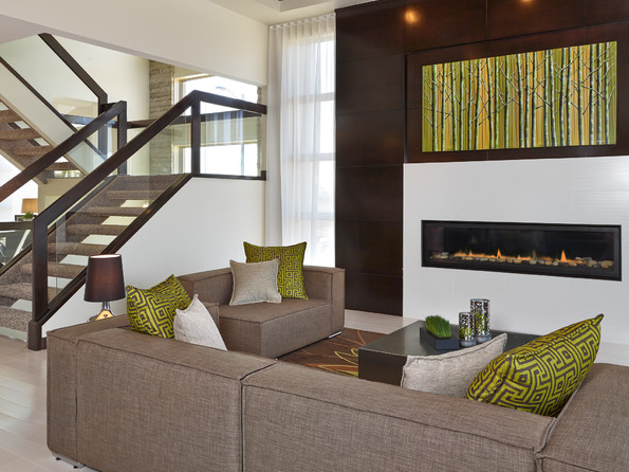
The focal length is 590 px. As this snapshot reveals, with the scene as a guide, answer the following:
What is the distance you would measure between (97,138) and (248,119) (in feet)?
5.38

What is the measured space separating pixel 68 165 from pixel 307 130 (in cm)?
252

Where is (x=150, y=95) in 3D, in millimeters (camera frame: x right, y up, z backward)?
(-2866, 2459, -10338)

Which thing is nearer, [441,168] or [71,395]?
[71,395]

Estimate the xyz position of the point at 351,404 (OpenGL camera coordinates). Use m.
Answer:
(0.11, -0.49, -1.73)

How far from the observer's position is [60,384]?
2.59 m

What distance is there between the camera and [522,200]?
5.28 meters

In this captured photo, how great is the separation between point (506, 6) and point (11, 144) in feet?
19.0

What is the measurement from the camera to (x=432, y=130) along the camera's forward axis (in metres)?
5.76

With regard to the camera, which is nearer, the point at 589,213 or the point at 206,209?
the point at 589,213

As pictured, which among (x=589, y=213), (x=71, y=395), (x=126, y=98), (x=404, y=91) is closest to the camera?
(x=71, y=395)

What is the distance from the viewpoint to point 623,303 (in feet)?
16.0

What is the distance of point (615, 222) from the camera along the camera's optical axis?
4864mm

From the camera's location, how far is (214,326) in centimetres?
270

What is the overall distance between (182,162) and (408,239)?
2412mm

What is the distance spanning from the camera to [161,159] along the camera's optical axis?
19.1 feet

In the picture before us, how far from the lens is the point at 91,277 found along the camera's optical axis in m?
3.85

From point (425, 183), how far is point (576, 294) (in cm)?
171

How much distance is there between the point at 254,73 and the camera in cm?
678

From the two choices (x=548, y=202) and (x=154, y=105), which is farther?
(x=154, y=105)

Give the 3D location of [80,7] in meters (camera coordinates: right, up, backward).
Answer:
(-1.89, 1.85, -4.78)

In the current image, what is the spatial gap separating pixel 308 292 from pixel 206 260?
148 cm

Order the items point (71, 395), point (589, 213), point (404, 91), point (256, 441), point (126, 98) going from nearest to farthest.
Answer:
point (256, 441) → point (71, 395) → point (589, 213) → point (404, 91) → point (126, 98)
